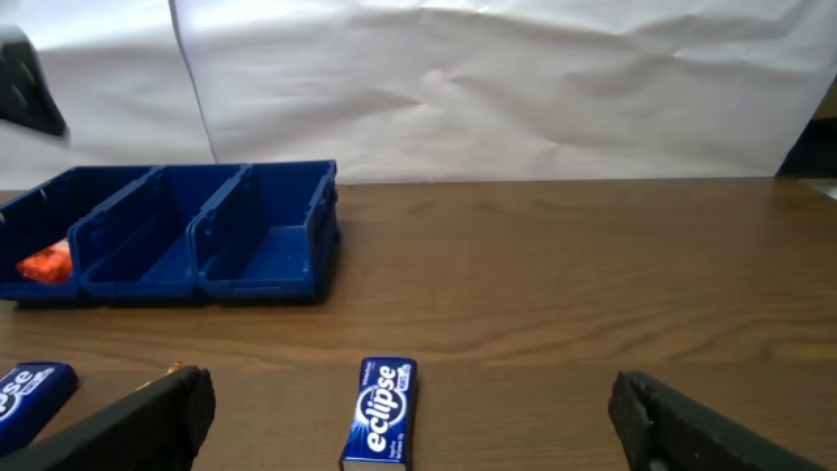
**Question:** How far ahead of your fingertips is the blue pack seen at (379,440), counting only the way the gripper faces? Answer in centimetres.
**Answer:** 9.0

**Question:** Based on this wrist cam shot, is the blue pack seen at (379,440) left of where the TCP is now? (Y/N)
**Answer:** Y

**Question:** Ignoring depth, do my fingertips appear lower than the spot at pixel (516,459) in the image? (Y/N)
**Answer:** N

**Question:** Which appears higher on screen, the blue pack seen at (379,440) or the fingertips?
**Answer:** the fingertips

